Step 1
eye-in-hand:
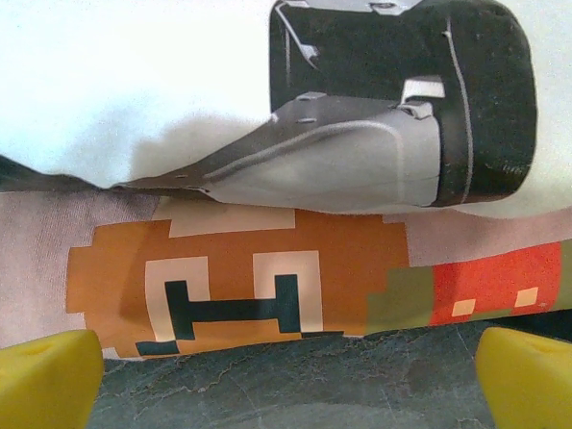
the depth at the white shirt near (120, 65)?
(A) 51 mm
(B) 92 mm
B
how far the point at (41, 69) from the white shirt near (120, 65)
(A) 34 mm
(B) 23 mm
B
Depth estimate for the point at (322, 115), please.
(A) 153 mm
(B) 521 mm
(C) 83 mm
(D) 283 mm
C
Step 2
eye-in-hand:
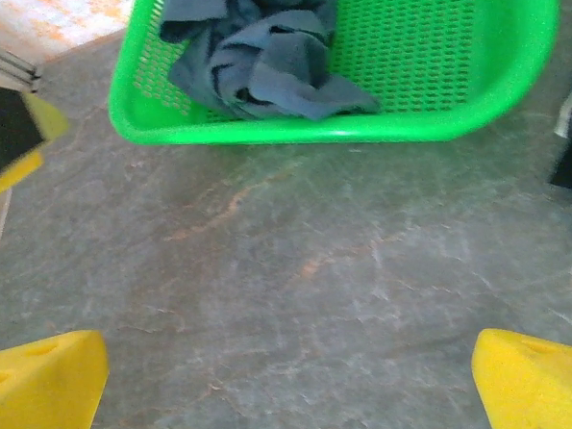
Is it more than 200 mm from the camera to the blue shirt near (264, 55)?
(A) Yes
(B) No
A
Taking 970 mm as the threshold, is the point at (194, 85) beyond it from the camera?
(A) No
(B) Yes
A
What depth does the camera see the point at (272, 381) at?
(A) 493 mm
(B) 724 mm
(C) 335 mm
C
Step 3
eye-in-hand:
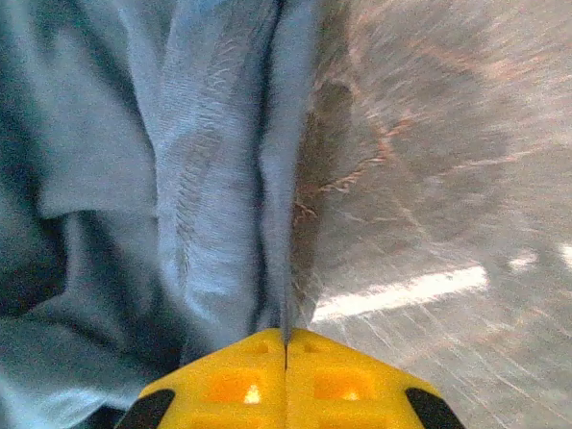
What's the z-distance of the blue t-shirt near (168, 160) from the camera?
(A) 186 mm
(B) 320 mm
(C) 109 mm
C
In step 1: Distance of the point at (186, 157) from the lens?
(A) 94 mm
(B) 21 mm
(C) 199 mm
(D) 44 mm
A
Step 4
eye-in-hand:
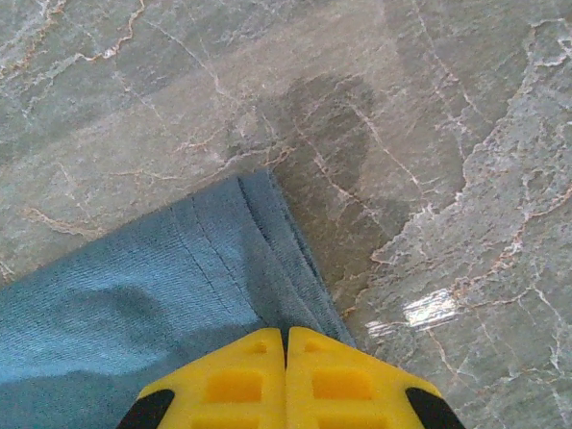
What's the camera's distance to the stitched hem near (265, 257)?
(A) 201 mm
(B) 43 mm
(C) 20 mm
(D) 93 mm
D
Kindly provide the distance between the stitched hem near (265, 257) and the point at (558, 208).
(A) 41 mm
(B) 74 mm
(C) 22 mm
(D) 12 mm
B
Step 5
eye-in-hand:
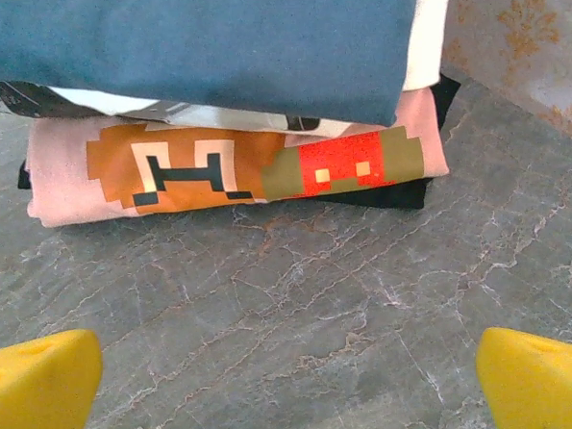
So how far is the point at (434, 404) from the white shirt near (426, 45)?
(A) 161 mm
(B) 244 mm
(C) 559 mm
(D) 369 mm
A
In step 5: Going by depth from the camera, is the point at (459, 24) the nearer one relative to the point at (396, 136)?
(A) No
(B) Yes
A
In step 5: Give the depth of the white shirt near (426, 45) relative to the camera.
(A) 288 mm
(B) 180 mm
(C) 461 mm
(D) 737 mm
B
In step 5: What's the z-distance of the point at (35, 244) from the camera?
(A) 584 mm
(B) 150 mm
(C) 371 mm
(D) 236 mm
D
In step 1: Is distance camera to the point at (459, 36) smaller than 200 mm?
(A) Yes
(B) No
A
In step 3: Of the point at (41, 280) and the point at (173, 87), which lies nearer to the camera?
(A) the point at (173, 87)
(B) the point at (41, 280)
A
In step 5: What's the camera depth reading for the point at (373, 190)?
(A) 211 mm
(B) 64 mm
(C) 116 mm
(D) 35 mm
A
